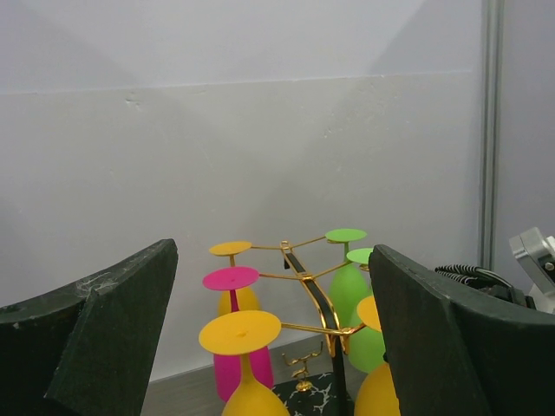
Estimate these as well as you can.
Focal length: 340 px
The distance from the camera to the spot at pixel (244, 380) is 12.4 inches.
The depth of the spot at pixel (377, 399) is 13.2 inches.
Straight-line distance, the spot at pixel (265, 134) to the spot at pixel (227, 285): 14.9 inches.
